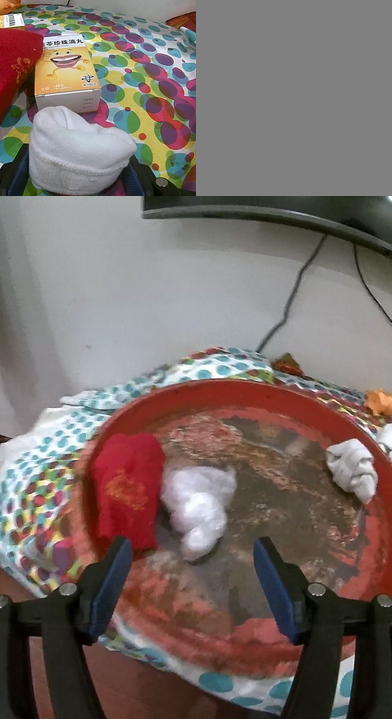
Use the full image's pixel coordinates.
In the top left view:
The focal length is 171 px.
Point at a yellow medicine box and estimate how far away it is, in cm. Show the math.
Pixel: (66, 72)
Endpoints: (34, 73), (96, 73)
Size in pixels = 96 - 34 = 62 px
Actual size ≈ 5.0 cm
Depth = focal length * actual size / size in pixels = 171 * 5.0 / 62 = 13.8 cm
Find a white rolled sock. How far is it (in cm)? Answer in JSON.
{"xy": [76, 139], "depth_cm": 7.7}
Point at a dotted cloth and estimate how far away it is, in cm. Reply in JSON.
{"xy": [160, 88], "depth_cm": 16.9}
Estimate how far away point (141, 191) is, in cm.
6.9
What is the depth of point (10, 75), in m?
0.119
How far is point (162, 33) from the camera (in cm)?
25.3
